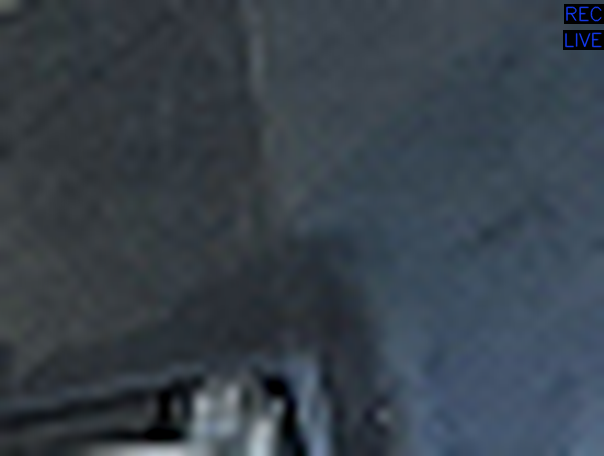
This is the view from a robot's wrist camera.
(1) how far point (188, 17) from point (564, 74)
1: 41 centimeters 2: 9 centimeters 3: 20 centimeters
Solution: 3
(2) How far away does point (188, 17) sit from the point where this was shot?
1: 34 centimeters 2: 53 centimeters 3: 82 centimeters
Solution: 2
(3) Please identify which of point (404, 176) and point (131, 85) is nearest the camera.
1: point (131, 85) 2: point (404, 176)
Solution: 2
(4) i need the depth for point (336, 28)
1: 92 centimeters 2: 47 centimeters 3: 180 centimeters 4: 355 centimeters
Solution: 2
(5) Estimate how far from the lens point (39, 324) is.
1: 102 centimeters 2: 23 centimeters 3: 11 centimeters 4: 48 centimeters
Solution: 4
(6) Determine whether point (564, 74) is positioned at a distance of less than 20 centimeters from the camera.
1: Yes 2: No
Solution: 2
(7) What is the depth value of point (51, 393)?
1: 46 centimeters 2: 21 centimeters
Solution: 1
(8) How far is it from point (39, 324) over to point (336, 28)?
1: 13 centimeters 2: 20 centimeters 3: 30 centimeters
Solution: 2
